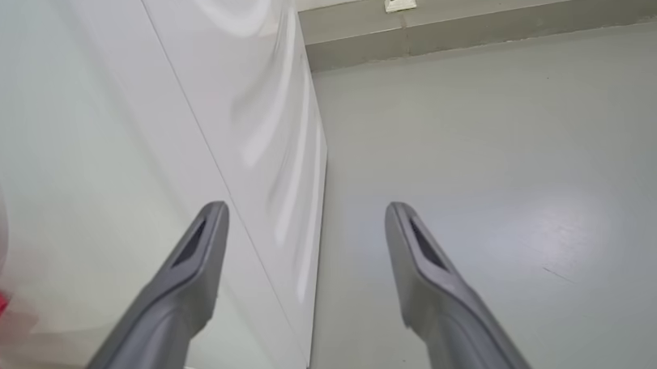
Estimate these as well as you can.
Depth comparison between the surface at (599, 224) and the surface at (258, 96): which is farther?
The surface at (599, 224)
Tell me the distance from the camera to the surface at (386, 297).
51cm
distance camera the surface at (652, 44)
83cm
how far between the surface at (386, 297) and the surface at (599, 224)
29cm
